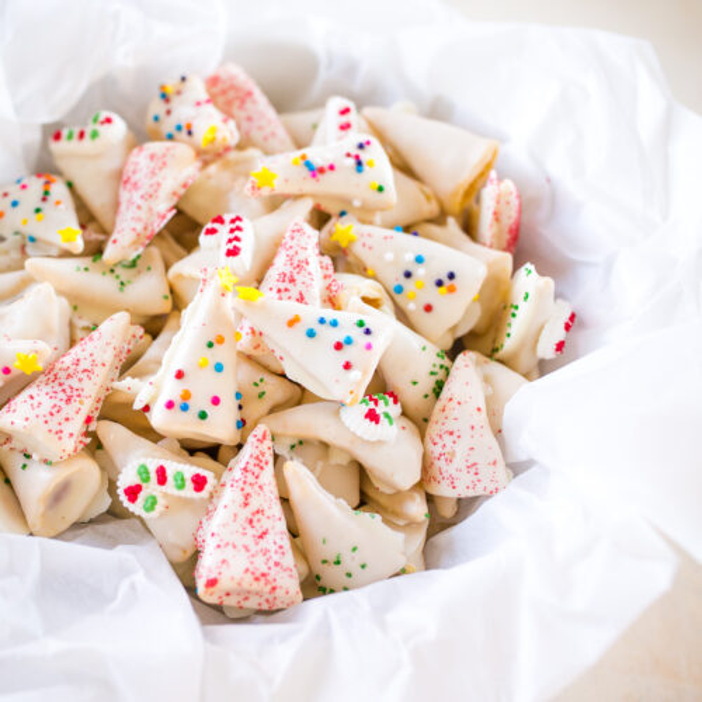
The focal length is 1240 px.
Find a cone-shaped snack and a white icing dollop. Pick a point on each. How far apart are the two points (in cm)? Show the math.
Cone-shaped snack: pixel (247, 537), depth ≈ 26.3 cm
White icing dollop: pixel (372, 417), depth ≈ 27.6 cm
Offset in the image plane ≈ 3.6 cm
Depth offset = 27.6 − 26.3 = 1.3 cm
Distance = √(offset in the image plane² + depth offset²) = √(3.6² + 1.3²) = 3.8 cm
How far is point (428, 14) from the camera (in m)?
0.359
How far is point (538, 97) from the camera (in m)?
0.334
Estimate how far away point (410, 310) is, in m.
0.303
